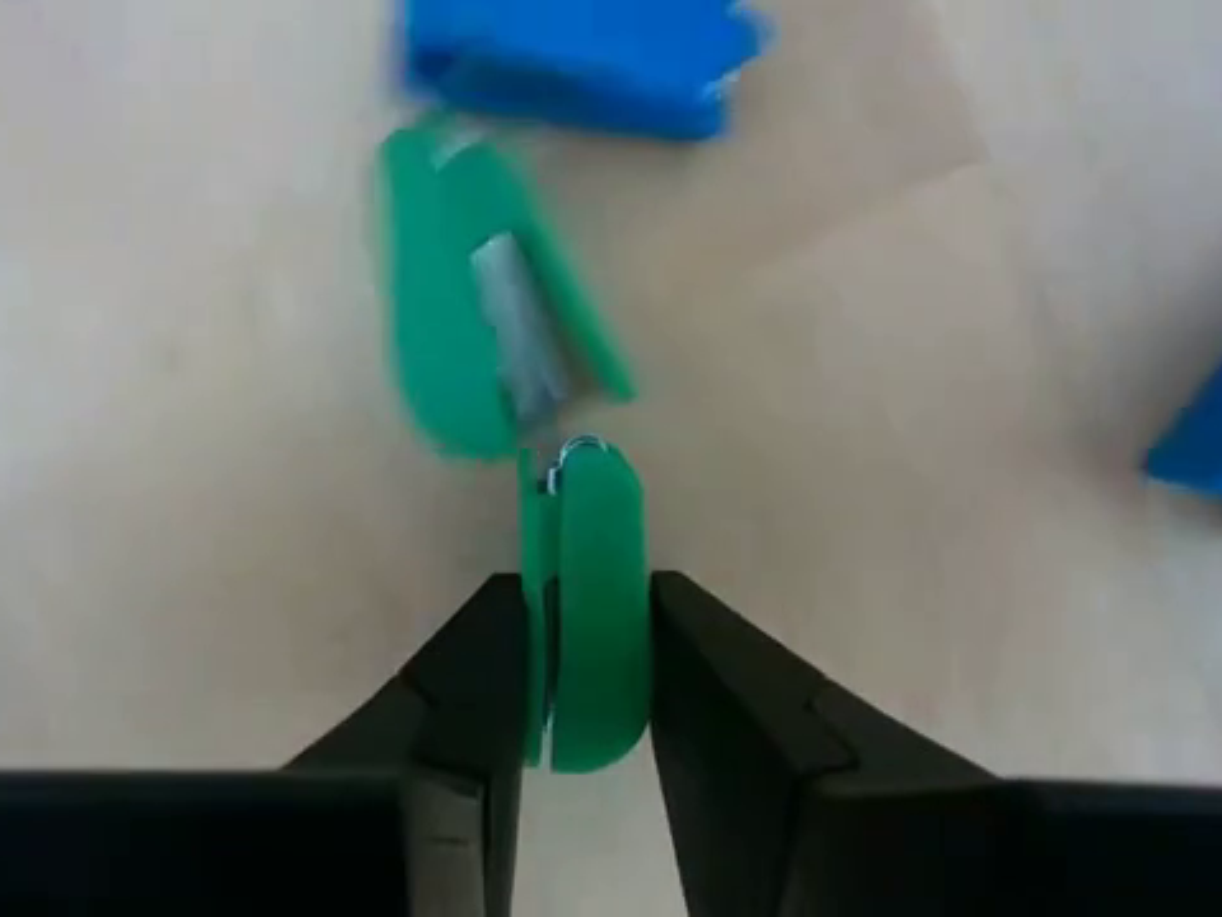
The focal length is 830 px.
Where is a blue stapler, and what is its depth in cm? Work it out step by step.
Location: (594, 64)
Edges: (406, 70), (737, 70)
Span in the image = 737 - 406 = 331 px
Physical span ≈ 3.6 cm
Depth = focal length × physical span / span in the image = 830 × 3.6 / 331 = 9.0 cm
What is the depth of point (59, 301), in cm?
11.6
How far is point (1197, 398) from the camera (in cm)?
10.3
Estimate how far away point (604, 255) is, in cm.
10.8
